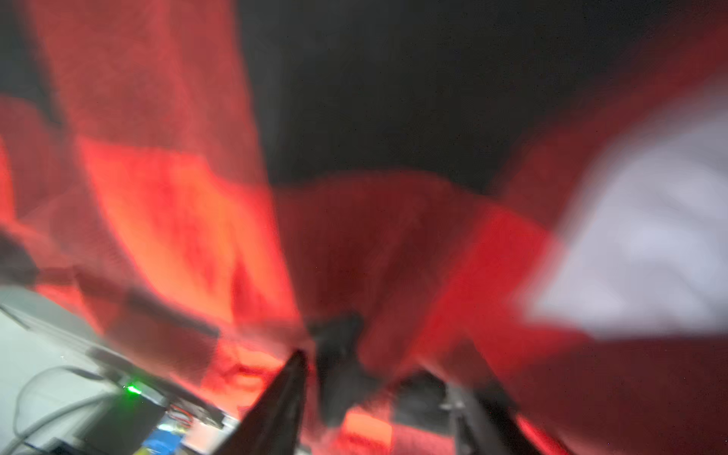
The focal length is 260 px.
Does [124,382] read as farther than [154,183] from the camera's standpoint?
Yes

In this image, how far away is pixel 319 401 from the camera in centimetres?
10.2

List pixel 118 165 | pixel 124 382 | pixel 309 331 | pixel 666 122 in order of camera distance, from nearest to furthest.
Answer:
1. pixel 666 122
2. pixel 118 165
3. pixel 309 331
4. pixel 124 382

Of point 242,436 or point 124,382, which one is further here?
point 124,382

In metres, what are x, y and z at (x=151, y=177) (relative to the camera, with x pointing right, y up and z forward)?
(-0.053, 0.010, 0.063)

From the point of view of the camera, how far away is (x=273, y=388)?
0.08 meters

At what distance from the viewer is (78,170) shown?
6.4cm

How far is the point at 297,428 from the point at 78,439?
33.8 cm

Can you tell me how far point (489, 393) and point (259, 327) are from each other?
0.08 metres

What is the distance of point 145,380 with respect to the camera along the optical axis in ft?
0.97

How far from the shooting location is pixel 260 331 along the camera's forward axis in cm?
9.4

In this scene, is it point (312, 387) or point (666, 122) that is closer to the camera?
point (666, 122)

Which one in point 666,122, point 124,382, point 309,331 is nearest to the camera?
point 666,122

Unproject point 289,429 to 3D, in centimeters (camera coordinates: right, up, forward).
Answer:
(-2.4, -6.0, 7.8)

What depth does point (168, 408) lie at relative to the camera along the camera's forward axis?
0.31 m

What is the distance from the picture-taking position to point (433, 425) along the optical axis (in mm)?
97

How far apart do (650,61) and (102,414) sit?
0.45 m

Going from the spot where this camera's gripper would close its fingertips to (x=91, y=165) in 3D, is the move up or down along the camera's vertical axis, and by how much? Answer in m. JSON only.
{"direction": "up", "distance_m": 0.063}

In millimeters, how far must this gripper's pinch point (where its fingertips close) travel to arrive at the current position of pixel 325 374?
16

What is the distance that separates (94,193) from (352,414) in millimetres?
110

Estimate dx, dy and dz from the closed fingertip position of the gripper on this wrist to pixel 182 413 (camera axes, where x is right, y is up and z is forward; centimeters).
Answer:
(-23.2, -17.6, 22.6)

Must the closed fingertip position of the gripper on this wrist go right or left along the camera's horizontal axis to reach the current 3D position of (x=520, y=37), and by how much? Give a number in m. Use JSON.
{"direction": "right", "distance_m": 0.026}

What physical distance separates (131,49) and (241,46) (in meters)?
0.02

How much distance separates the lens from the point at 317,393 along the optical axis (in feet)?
0.33

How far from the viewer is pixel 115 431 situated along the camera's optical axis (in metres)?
0.27

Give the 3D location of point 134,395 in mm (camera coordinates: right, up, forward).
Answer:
(-263, -183, 286)

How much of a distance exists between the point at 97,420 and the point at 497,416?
395mm
